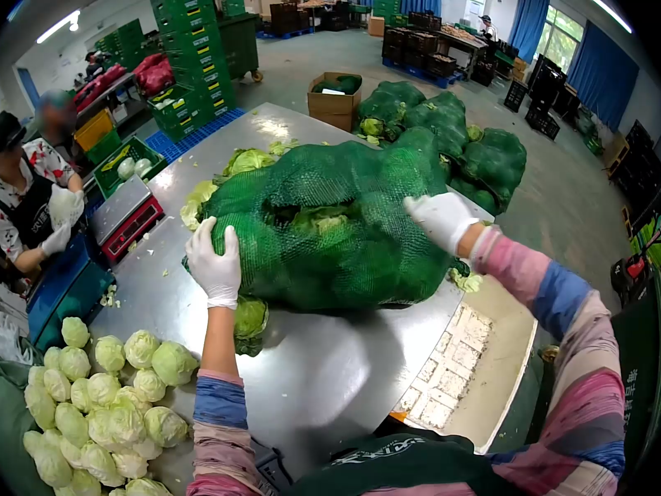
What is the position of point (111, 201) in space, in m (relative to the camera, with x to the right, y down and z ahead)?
(-0.901, -0.200, 0.741)

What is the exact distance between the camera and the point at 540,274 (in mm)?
227

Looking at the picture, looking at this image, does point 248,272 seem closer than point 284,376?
Yes

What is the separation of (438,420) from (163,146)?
315.4 centimetres

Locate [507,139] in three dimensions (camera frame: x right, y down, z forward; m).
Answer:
(1.219, -0.739, 1.304)

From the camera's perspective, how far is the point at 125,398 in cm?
39.5

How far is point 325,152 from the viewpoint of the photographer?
1.679 feet

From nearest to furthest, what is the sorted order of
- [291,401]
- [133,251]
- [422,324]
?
[291,401] → [422,324] → [133,251]

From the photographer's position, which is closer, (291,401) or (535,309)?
(535,309)

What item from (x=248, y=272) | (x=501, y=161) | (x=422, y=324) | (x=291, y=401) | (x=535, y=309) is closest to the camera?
(x=535, y=309)

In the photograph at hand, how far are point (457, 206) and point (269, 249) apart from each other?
0.31 meters

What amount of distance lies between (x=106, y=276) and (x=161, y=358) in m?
0.49

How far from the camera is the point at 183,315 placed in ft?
2.10

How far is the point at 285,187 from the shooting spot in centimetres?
45.3

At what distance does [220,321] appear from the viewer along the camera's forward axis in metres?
0.34

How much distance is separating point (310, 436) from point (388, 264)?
0.47 meters

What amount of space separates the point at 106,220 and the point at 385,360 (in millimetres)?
1111

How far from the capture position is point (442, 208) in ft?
1.10

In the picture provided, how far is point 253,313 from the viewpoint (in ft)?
1.84

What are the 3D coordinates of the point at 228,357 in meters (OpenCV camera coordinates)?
(-0.150, 0.162, 0.330)

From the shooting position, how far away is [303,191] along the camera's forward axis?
46.0 centimetres

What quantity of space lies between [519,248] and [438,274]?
34.2 centimetres
